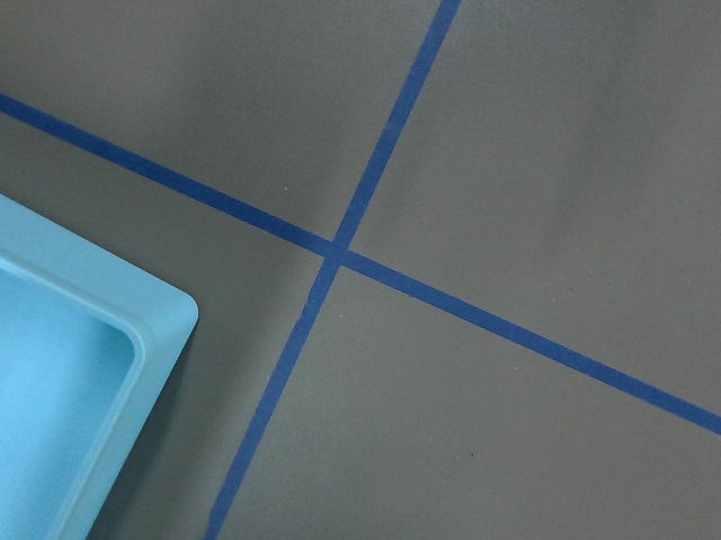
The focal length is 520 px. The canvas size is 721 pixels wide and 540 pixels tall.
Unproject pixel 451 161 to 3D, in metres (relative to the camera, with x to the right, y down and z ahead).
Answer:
(0.053, -0.062, 0.304)

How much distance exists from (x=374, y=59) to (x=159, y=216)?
0.156m

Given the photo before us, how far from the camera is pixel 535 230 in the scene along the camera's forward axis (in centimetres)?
30.7

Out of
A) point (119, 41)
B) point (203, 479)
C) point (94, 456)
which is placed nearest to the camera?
point (94, 456)

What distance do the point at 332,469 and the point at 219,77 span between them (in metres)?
0.246

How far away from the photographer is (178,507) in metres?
0.324

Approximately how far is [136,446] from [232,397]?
0.222 ft

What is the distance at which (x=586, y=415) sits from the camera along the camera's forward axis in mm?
316

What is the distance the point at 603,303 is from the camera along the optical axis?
310 mm

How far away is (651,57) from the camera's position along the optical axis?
297 mm

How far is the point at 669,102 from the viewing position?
29.9cm

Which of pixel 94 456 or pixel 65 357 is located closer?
pixel 94 456

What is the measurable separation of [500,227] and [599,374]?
4.24 inches

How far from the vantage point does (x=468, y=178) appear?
0.305 metres

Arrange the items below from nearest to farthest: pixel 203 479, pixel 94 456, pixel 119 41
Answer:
1. pixel 94 456
2. pixel 119 41
3. pixel 203 479

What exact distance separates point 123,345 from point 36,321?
2.14 inches

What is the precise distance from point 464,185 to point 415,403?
0.442ft

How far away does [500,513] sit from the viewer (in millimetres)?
322

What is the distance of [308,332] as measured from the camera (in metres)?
0.314

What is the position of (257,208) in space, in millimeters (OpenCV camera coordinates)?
(-61, -35, 308)

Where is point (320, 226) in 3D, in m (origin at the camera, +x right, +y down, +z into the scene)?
(-0.024, -0.025, 0.308)

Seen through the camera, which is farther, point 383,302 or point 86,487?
point 383,302
